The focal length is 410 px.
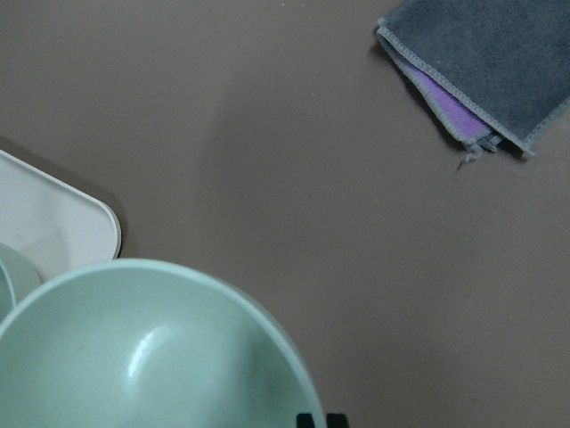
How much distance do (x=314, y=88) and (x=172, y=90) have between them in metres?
0.123

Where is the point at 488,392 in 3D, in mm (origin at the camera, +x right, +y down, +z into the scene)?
(135, 120, 273)

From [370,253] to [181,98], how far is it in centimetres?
20.1

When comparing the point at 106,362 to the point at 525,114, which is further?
the point at 525,114

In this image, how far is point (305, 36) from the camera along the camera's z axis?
1.053ft

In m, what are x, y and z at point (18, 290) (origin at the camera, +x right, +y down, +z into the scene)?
(-0.208, 0.060, 0.319)

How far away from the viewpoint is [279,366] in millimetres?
192

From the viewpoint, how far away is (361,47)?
0.309m

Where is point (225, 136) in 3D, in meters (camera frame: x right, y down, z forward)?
(-0.049, -0.061, 0.334)

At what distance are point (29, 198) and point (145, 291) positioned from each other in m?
0.255

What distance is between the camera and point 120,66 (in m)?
0.365

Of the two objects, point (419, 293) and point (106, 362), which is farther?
point (419, 293)

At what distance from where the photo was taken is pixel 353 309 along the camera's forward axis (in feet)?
0.984

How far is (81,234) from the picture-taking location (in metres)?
0.364

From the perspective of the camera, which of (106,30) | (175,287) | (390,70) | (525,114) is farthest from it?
(106,30)

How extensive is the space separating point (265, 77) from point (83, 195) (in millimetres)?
187

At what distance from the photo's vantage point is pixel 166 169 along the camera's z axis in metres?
0.347

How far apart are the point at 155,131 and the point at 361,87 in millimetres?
175

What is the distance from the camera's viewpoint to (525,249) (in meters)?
0.272

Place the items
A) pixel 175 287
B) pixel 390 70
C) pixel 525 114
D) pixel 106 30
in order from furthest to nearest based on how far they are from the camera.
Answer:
pixel 106 30 → pixel 390 70 → pixel 525 114 → pixel 175 287

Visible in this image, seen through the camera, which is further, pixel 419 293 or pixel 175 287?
pixel 419 293

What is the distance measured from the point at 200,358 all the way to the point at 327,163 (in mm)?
168

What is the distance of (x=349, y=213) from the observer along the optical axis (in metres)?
0.304
